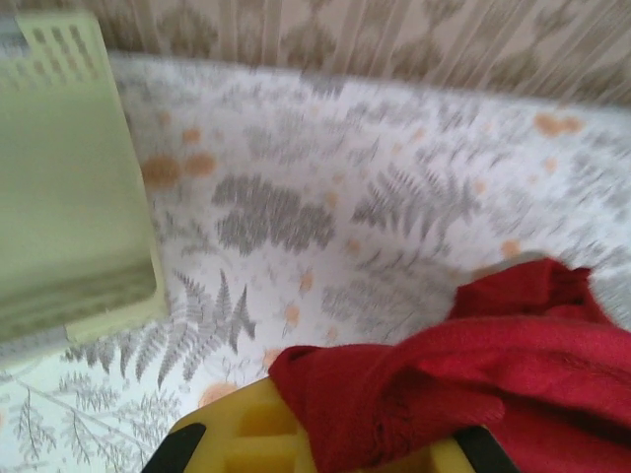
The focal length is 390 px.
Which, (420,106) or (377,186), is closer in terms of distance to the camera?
(377,186)

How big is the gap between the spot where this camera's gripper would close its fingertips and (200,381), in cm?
26.7

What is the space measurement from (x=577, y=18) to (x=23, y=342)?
2.053 ft

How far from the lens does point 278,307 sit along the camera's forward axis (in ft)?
1.18

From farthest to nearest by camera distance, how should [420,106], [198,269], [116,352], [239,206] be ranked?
[420,106], [239,206], [198,269], [116,352]

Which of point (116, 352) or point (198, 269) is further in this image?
point (198, 269)

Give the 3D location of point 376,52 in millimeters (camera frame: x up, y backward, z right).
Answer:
(232, -481, 72)

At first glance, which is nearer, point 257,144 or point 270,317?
point 270,317

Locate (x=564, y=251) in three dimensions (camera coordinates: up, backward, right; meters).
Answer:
(-0.017, -0.442, 0.285)

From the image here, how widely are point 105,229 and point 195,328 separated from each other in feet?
0.42

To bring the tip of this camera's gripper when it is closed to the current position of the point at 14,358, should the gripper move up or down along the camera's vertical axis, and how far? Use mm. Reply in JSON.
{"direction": "down", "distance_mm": 41}

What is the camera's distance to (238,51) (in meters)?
0.47

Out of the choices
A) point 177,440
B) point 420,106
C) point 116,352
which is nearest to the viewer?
point 177,440

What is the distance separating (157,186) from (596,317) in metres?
0.45

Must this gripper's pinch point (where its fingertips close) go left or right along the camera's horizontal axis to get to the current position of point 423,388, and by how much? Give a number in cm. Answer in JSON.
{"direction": "right", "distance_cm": 1.9}

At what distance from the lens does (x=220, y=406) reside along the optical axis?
0.229 ft

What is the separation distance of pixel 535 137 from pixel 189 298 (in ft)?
1.56

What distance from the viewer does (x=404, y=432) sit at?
6.2 centimetres

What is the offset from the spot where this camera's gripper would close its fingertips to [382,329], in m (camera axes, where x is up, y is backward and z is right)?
(-0.054, -0.275, 0.059)

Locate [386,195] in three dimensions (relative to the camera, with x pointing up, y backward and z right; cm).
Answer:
(4.6, -43.0, 7.6)

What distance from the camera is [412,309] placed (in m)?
0.38

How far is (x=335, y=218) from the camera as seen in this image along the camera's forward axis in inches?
16.03

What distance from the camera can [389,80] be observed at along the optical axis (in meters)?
0.52

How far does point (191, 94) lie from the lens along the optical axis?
43.8 cm

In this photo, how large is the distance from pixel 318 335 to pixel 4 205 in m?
0.31

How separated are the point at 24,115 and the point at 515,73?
0.59 m

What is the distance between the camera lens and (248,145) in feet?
1.39
